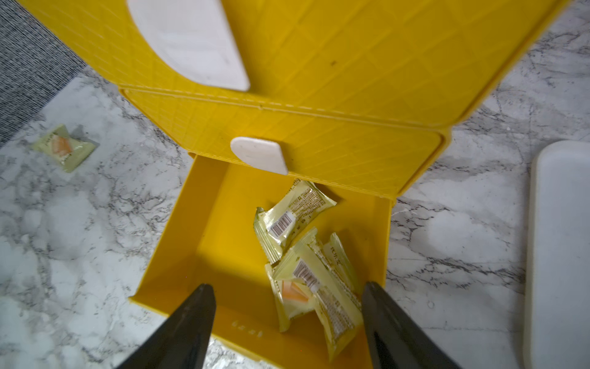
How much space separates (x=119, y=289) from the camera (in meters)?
0.240

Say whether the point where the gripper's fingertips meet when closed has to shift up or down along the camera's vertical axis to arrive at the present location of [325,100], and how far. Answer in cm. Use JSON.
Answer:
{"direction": "up", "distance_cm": 8.1}

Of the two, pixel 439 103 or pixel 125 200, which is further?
pixel 125 200

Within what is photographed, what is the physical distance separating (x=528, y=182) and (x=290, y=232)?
24.4 cm

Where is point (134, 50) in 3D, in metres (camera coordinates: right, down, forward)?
(-0.070, -0.055, 0.095)

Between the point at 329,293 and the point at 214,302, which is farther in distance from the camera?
the point at 329,293

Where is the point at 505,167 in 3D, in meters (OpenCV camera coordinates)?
(0.231, -0.011, 0.218)

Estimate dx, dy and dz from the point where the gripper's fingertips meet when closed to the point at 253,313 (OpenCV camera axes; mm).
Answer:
(-34, 75, 111)

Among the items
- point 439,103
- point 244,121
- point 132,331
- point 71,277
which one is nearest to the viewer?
point 439,103

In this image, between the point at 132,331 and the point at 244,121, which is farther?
the point at 132,331

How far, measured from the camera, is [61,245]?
27.9 cm

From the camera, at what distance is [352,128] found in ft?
0.315

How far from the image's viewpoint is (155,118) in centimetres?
15.3

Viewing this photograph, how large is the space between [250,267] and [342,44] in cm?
21.1

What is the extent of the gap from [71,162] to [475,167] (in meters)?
0.544

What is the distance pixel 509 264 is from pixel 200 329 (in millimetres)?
255

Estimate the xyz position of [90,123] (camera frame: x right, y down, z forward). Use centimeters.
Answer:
(-36.3, -9.5, 38.1)

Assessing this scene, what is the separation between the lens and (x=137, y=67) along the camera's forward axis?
0.344ft

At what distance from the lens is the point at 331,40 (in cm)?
6.4

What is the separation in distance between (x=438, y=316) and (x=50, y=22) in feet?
1.024

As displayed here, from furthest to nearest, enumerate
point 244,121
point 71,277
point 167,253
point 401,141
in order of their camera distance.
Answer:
point 71,277, point 167,253, point 244,121, point 401,141

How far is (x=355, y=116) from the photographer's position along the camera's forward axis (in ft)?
0.289

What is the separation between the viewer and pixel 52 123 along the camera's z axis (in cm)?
40.2

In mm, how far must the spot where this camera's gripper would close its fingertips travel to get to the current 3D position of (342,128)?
78

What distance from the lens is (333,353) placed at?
0.149 metres

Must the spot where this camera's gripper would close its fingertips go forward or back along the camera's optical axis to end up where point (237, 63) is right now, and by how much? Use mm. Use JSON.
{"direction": "back", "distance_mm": 23}

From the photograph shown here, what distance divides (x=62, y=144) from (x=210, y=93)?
15.21 inches
